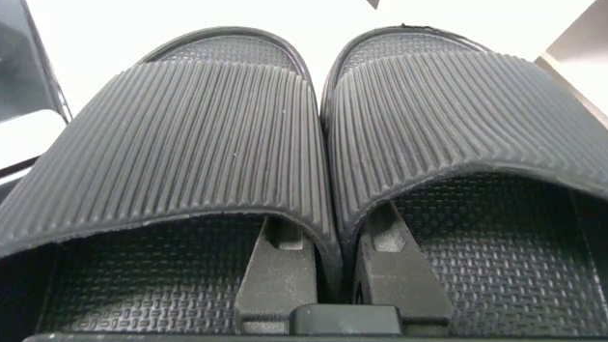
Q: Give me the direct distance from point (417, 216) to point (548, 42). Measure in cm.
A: 40.7cm
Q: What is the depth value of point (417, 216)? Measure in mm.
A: 99mm
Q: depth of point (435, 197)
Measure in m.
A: 0.102m
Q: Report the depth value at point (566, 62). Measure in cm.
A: 36.2cm
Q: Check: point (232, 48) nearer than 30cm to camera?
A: yep
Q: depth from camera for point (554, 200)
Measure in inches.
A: 3.9in
